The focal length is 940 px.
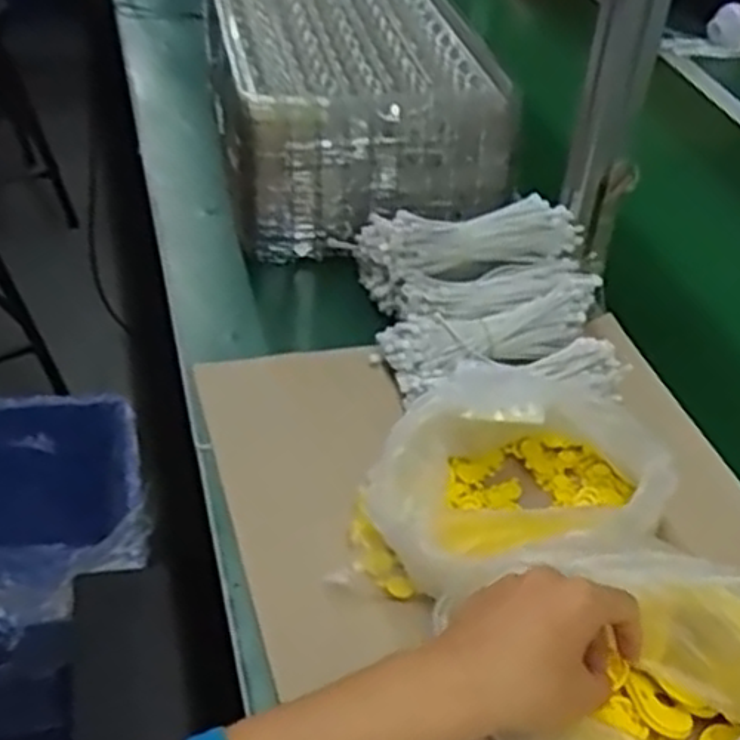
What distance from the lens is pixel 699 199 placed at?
1656 millimetres

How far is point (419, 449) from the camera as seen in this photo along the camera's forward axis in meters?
0.625

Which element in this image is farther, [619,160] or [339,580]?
[619,160]

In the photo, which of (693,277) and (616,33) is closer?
(616,33)

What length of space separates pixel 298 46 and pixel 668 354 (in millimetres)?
1002

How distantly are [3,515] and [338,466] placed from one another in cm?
79.2

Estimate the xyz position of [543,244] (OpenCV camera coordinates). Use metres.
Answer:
(0.155, -0.109, 0.839)

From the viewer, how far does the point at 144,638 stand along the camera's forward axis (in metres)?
1.134

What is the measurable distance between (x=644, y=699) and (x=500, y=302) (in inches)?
15.66

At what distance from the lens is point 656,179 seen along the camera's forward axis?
1.672 meters

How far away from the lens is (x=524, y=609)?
46.0cm

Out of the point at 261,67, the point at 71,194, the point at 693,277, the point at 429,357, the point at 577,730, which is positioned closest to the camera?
the point at 577,730

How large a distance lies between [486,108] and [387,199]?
119 mm

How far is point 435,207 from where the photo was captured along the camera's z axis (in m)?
0.904

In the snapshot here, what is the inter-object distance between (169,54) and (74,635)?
0.713 metres

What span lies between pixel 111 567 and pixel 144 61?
607mm

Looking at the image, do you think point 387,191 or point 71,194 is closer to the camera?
point 387,191

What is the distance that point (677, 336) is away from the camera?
1729 mm

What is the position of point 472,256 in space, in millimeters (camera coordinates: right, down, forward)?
(91, -97, 836)

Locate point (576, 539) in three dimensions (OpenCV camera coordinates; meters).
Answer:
(0.124, 0.101, 0.548)

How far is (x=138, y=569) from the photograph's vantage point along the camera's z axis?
116.1 cm

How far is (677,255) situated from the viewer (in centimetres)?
169.5

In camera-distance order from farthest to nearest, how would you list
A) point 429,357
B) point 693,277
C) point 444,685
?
1. point 693,277
2. point 429,357
3. point 444,685
